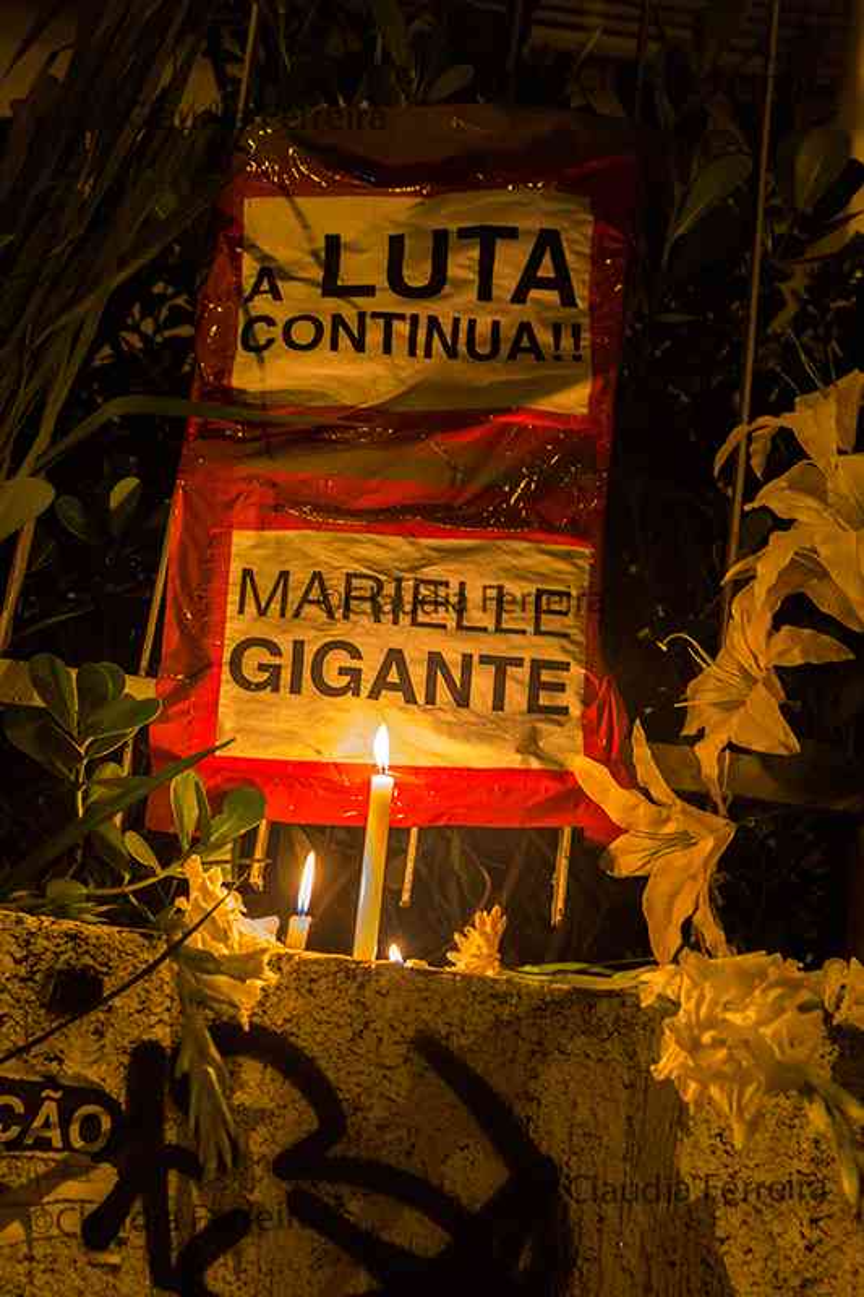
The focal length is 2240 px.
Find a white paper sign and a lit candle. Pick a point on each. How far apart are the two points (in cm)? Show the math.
White paper sign: at (404, 647), depth ≈ 182.3 cm
Lit candle: at (375, 853), depth ≈ 163.7 cm
Offset across the image ≈ 15.1 cm
Depth offset = 182.3 - 163.7 = 18.6 cm
Total distance = √(offset across the image² + depth offset²) = √(15.1² + 18.6²) = 24.0 cm
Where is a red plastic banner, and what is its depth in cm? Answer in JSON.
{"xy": [407, 469], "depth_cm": 183.7}
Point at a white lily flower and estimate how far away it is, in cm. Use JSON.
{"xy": [662, 848], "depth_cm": 153.5}
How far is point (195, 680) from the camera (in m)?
1.841
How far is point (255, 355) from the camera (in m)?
1.867
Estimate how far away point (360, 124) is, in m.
1.877
